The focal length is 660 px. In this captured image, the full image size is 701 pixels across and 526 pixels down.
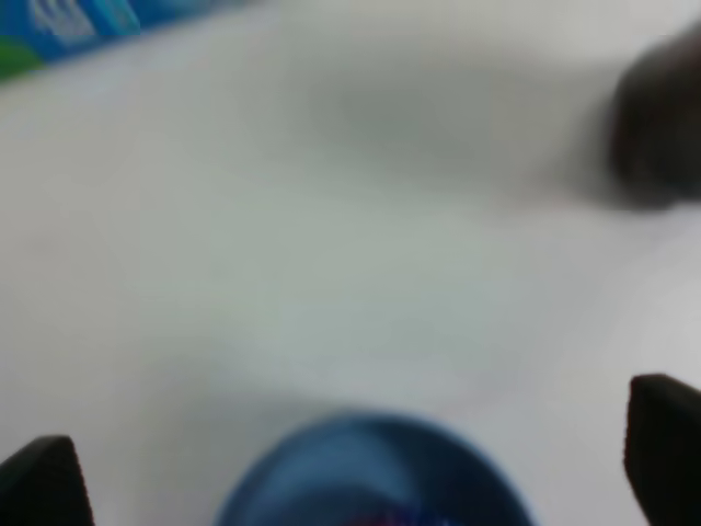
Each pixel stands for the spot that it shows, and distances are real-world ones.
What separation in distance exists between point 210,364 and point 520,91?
6.34 inches

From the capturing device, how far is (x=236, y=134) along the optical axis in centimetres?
26.3

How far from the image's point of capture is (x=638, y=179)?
26.0cm

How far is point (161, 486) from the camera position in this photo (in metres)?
0.253

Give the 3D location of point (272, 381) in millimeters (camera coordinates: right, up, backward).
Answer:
(-33, -44, -255)

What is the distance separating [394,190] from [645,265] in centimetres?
10.1

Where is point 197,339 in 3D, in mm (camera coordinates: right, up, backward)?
(-62, -28, -257)

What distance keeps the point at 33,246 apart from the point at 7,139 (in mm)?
44

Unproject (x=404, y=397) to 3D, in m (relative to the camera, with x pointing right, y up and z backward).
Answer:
(0.018, -0.050, -0.253)

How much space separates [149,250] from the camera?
0.260m

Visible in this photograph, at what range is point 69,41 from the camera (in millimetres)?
265

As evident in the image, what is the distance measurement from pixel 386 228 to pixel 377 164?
0.025 m

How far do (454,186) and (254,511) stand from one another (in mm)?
144

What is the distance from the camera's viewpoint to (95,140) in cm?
26.4

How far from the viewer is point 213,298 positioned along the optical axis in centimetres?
25.9

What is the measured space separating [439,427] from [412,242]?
2.78 inches

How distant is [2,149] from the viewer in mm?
264

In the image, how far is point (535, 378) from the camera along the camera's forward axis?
0.833ft
